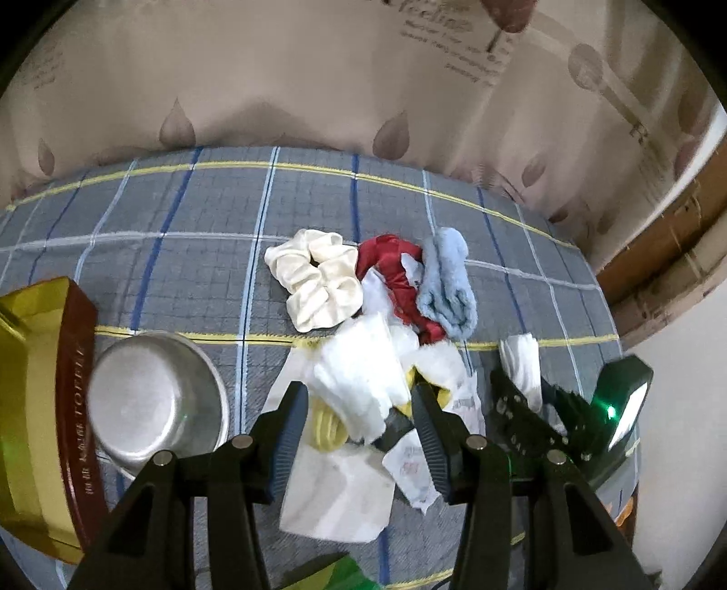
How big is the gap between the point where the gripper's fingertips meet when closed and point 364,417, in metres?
0.019

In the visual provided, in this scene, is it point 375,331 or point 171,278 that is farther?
point 171,278

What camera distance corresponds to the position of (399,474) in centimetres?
16.3

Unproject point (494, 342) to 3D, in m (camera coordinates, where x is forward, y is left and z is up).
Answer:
(0.279, -0.149, -0.033)

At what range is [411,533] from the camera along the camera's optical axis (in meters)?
0.168

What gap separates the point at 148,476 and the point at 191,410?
0.107 meters

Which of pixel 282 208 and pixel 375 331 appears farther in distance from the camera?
pixel 282 208

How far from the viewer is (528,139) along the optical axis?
314 millimetres

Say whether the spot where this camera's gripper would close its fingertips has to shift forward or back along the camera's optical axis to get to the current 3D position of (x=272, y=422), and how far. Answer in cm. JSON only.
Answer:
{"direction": "back", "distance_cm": 4.4}

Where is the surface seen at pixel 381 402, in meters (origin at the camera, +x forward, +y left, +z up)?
(0.146, -0.012, -0.049)

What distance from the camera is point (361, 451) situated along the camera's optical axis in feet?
0.560

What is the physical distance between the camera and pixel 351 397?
0.131m

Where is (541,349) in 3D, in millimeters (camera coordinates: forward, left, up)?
(298, -233, -47)

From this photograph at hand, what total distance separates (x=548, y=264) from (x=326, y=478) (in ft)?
1.515

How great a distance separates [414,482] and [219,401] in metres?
0.154

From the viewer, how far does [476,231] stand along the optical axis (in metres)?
0.356

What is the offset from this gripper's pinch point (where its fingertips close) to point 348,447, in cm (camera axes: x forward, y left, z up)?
(3.9, 0.7, -5.5)

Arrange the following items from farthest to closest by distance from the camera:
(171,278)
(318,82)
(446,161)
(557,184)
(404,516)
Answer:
(557,184), (446,161), (318,82), (171,278), (404,516)

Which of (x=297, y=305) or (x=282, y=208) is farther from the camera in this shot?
(x=282, y=208)

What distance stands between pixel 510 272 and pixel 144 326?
0.429 m

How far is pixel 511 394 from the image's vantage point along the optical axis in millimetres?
219

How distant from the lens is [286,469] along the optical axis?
78 mm

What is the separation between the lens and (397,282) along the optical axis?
0.813 feet

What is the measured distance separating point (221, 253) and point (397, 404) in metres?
0.206

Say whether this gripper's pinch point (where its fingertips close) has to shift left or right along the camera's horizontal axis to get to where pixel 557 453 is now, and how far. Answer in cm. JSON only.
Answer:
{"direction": "right", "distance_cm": 6.4}

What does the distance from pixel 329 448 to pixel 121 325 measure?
0.207 metres

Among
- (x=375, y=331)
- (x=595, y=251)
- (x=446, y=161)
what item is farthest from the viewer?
(x=595, y=251)
